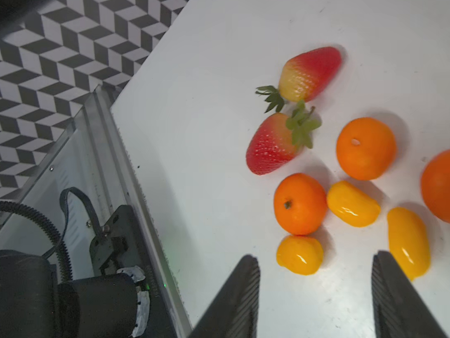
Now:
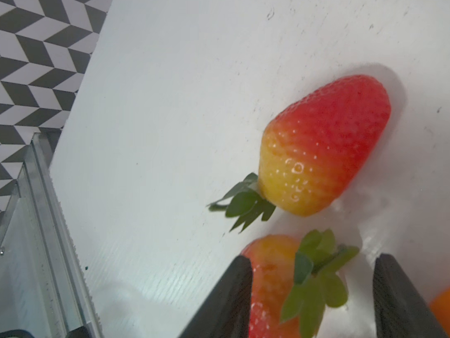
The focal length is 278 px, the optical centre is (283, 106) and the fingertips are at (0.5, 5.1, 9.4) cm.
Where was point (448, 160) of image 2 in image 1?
[358, 82]
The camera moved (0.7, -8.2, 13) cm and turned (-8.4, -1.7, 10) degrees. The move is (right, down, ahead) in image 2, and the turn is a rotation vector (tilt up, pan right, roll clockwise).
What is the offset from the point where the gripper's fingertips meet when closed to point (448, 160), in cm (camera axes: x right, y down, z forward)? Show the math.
Match in image 1: (358, 82)
Lens distortion: small
Without the rotation = (358, 82) rotated by (8.4, 1.7, -10) degrees = (360, 26)
Shift in y = 26 − 160 = -134 px
Pixels from centre = 26 − 106 = -80 px
Depth = (focal length × move down − pixels from centre × move ahead) ÷ shift = (278 × (-8.2) − (-80) × 13) ÷ (-134) = (-2279.6 − (-1040)) ÷ (-134) = -1239.6 ÷ (-134) = 9.3 cm
Right of the camera = (x − centre x) × depth ÷ focal length = (448 − 283) × 9.3 ÷ 278 = 5.5 cm
Down from the camera = (y − centre y) × depth ÷ focal length = (160 − 106) × 9.3 ÷ 278 = 1.8 cm
From the fingertips = (right, down, depth) − fingertips = (5.5, 1.8, 9.3) − (0.5, 5.1, 9.4) = (5.0, -3.3, -0.1) cm
Would the fingertips close on that exact spot? no
